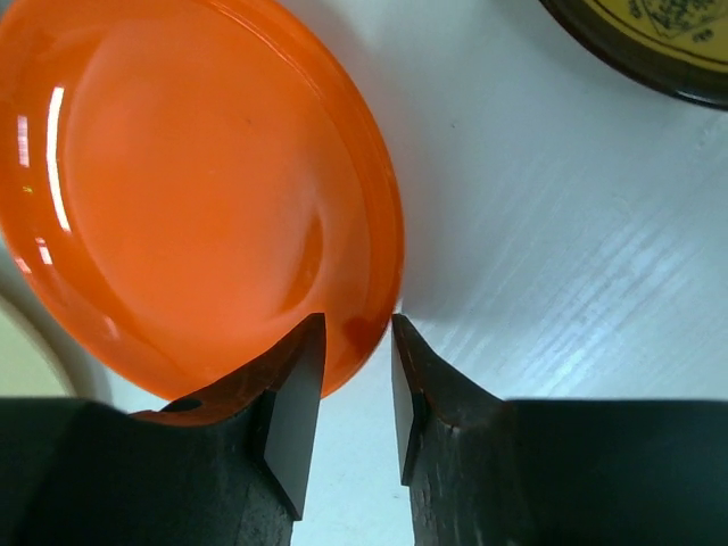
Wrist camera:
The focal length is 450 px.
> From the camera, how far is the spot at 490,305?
0.146 m
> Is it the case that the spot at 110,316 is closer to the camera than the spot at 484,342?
Nope
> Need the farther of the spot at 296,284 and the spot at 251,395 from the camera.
The spot at 296,284
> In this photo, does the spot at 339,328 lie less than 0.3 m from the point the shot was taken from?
Yep
